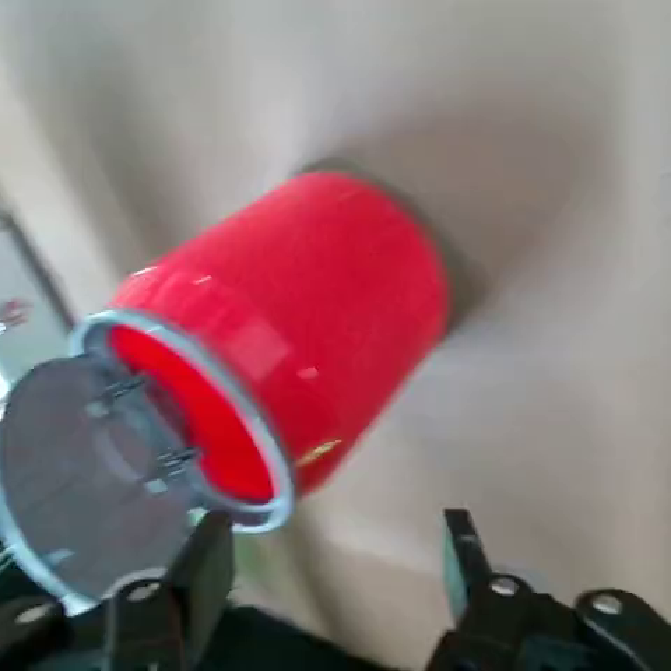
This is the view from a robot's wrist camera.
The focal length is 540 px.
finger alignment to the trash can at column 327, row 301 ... 1 inch to the left, 2 inches up
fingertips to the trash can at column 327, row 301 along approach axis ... 6 inches
